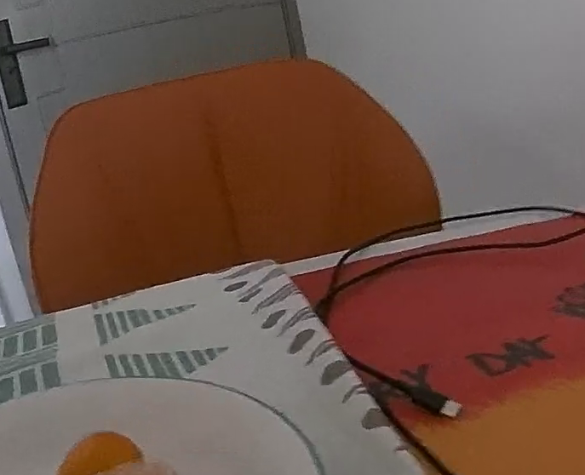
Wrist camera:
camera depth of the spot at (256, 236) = 30.4 in
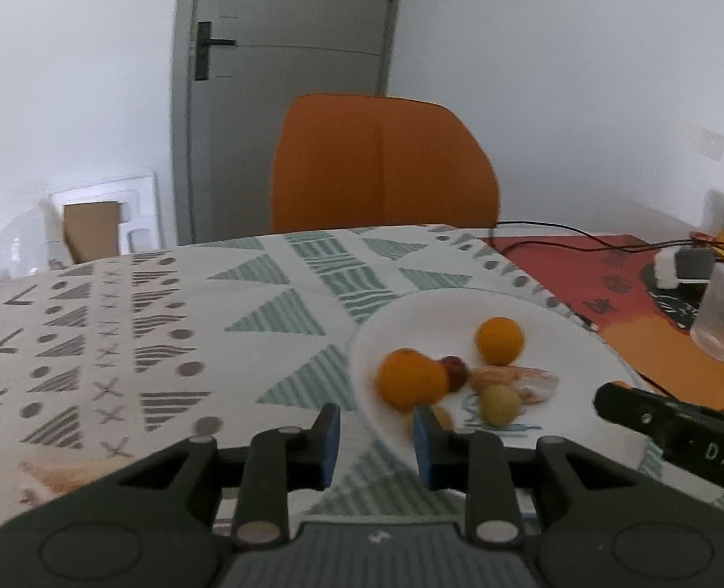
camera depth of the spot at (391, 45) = 59.2 in
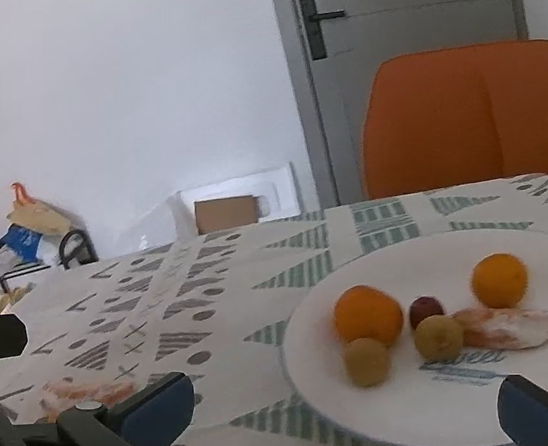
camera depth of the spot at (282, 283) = 16.0 in
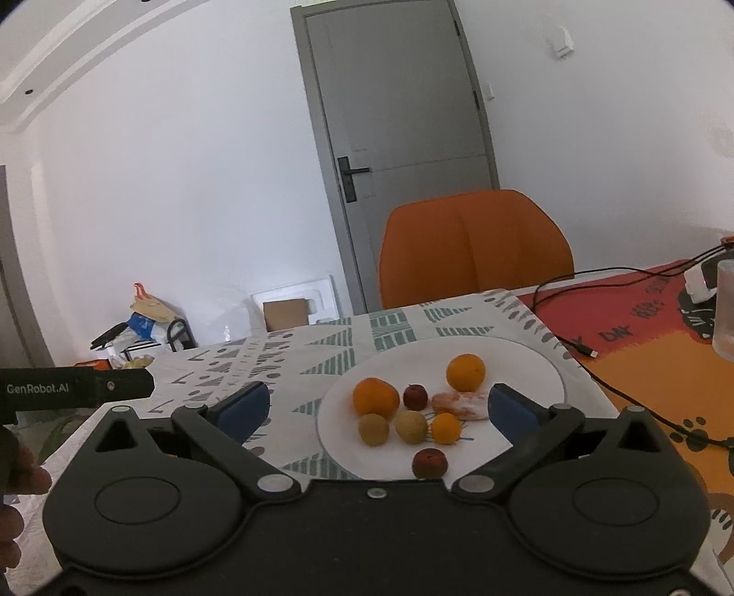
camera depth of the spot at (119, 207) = 63.1 in
